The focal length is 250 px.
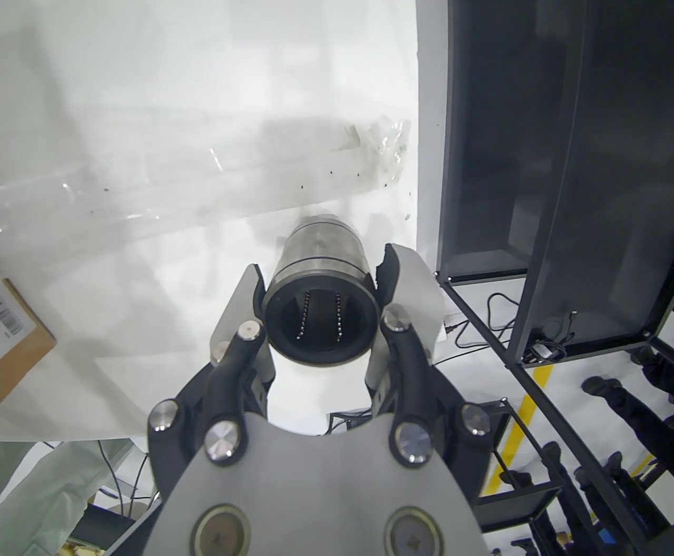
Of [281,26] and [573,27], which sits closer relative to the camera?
[281,26]

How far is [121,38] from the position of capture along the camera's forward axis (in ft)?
0.372

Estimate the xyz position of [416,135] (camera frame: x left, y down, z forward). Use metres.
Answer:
(-0.051, -0.078, 0.143)

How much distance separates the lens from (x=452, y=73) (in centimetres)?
60.9

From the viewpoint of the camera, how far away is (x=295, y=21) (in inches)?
4.55

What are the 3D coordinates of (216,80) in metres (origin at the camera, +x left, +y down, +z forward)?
(0.059, -0.098, 0.126)

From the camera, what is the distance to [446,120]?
0.683 m

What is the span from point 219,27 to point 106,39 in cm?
6.0

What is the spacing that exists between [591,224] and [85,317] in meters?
0.686

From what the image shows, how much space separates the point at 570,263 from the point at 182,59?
0.604 m

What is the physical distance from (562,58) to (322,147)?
87.9 cm

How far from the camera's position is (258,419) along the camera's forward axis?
6.3 cm

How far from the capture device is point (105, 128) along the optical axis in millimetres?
133

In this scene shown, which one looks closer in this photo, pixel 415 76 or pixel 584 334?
pixel 415 76

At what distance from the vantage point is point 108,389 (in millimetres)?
237

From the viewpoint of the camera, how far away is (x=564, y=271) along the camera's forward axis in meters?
0.430

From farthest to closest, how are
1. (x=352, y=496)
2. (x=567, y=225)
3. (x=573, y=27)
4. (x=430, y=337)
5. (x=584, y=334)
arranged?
(x=584, y=334), (x=567, y=225), (x=573, y=27), (x=430, y=337), (x=352, y=496)
